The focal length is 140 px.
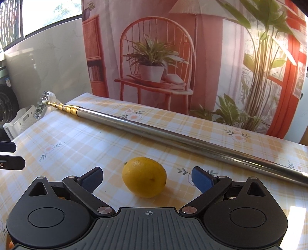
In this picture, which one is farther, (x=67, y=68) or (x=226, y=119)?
(x=67, y=68)

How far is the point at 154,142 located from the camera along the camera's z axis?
28.8cm

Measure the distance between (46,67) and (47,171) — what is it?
120.3 centimetres

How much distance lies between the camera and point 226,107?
1.845 feet

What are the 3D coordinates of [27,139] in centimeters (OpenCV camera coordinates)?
(-35.2, 1.5, 31.4)

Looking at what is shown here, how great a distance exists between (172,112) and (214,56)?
332 millimetres

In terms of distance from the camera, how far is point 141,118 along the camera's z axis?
1.217 ft

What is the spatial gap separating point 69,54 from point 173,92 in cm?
96.2

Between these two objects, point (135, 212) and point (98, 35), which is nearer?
point (135, 212)

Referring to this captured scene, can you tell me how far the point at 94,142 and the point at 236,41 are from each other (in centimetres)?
59.0

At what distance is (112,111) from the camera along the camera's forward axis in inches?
16.08

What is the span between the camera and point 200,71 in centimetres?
54.4

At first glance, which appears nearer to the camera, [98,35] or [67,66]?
[98,35]

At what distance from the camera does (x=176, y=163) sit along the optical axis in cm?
24.2

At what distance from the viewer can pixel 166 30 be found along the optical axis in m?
0.503

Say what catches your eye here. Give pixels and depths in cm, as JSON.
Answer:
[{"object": "lemon", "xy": [144, 177], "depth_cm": 17.0}, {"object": "long metal pole", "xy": [173, 134], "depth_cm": 26.5}, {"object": "checked tablecloth", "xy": [96, 146], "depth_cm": 28.6}]

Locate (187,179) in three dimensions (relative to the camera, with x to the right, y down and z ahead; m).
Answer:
(0.064, 0.072, 0.214)

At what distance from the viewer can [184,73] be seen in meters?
0.590
